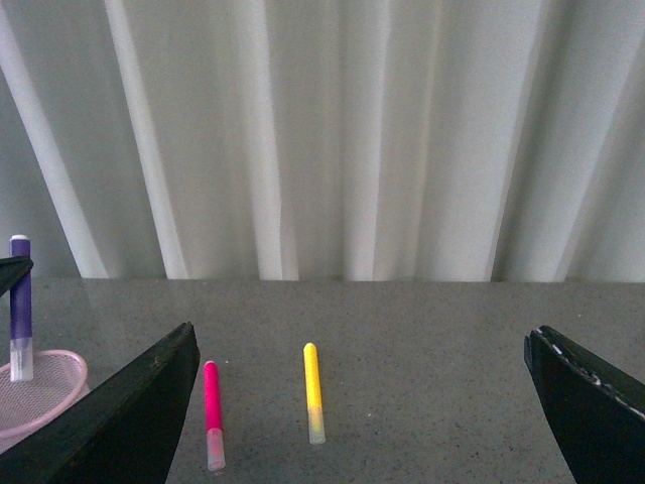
Compared with the pink pen at pixel x=212, y=377, which side edge of the frame is the purple pen at pixel x=21, y=347 closer to, left or right? Return JSON.
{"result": "left"}
Suppose the picture is mirrored left-to-right. Is the purple pen at pixel x=21, y=347 then to the right or left of the pink pen at pixel x=212, y=377? Return JSON.
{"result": "right"}
